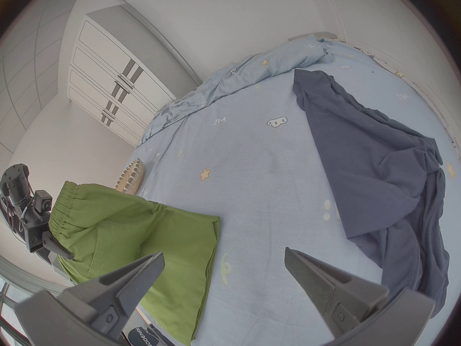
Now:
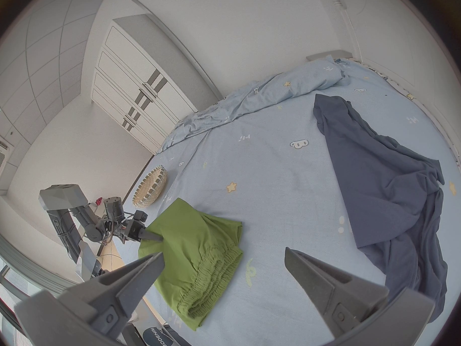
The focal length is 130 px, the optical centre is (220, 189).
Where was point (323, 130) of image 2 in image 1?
[303, 106]
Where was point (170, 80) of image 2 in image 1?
[146, 69]
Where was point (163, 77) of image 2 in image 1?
[139, 67]
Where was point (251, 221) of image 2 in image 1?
[225, 211]
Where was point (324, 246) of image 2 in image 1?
[307, 236]
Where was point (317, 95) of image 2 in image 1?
[296, 70]
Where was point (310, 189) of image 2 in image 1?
[289, 170]
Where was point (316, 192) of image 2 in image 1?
[297, 173]
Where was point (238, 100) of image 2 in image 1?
[214, 83]
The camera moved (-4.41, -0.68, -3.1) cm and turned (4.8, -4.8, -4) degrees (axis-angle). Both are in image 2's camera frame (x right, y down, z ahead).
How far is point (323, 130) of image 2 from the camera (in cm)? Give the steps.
In image 1: (303, 106)
Lens distortion: too large to triangulate
Estimated depth ≈ 29.2 cm
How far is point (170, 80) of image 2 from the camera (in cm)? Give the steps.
In image 1: (146, 69)
Lens distortion: too large to triangulate
Estimated depth ≈ 104.6 cm
